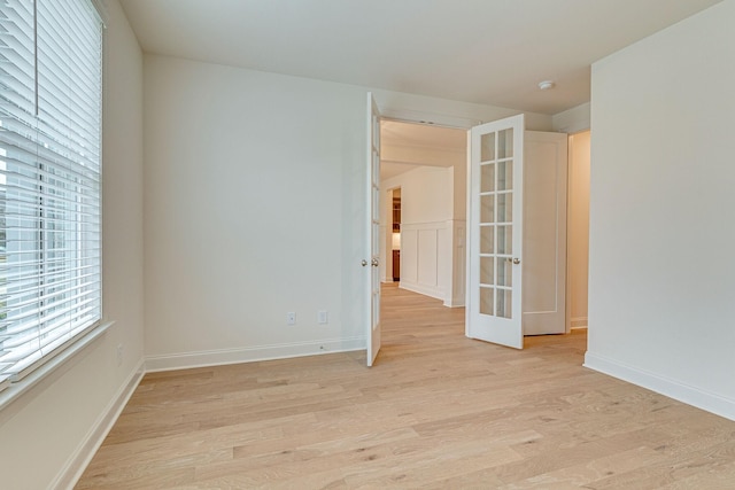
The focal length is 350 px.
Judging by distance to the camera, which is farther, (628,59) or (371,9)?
(628,59)

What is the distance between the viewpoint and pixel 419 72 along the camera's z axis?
319 centimetres

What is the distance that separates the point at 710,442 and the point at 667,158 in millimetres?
1811

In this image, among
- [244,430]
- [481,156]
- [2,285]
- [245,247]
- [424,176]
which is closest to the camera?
[2,285]

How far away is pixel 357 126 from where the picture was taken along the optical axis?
3.48m

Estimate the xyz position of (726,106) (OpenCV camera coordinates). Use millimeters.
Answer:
(2252, -872, 2217)

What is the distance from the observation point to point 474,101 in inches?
153

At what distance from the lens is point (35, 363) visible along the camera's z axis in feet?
4.26

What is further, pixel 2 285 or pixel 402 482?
pixel 402 482

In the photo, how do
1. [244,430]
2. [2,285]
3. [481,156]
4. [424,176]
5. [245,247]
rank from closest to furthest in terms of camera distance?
[2,285] < [244,430] < [245,247] < [481,156] < [424,176]

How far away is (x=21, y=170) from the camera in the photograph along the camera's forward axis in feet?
4.39

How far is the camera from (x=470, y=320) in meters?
3.96

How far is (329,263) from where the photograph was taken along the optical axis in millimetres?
3391

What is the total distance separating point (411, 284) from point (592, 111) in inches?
195

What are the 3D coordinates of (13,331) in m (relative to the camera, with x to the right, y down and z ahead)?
(-1.20, 0.29, 1.20)

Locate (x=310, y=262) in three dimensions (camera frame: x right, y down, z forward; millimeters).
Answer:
(-536, 162, 3332)

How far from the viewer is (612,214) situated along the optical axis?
9.48 feet

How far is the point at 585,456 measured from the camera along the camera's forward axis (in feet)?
5.86

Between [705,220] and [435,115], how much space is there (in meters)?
2.43

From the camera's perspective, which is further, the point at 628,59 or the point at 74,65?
the point at 628,59

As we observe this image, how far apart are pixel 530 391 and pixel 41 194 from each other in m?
3.00

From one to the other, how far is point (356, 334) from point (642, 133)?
291 cm

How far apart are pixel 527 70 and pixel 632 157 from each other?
1149 millimetres
